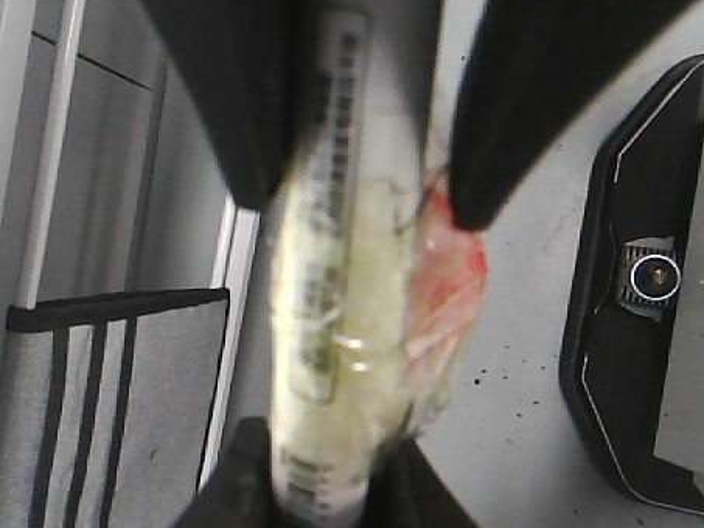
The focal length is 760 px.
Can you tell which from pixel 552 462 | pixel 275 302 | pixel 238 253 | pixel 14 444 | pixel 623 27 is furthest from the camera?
pixel 552 462

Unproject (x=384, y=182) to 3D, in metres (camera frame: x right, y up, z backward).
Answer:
(0.003, 0.008, -0.071)

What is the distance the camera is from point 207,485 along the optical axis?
0.297ft

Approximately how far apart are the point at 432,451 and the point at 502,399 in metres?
0.118

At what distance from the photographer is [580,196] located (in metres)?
1.015

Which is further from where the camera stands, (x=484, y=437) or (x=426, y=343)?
(x=484, y=437)

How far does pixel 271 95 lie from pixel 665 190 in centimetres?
89.1

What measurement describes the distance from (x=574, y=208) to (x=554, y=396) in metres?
0.247

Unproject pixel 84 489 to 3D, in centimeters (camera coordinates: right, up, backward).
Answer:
(-15.4, -13.0, -44.0)

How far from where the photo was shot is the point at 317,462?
0.084 metres

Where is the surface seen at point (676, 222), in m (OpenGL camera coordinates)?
(0.359, 0.046, -0.869)

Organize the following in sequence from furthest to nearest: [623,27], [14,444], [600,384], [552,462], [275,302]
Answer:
[552,462]
[600,384]
[14,444]
[275,302]
[623,27]

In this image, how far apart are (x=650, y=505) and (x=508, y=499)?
0.174 metres

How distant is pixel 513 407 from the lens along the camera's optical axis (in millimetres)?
1024

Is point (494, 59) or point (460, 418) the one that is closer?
point (494, 59)

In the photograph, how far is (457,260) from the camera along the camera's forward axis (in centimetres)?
8.7

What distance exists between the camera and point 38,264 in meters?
0.369

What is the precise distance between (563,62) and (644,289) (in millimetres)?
817

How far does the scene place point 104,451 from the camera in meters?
0.455

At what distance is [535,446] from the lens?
1.017 metres

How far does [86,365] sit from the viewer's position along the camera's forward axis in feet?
1.376

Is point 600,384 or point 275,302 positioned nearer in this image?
point 275,302

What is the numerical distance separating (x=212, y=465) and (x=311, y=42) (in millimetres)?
644
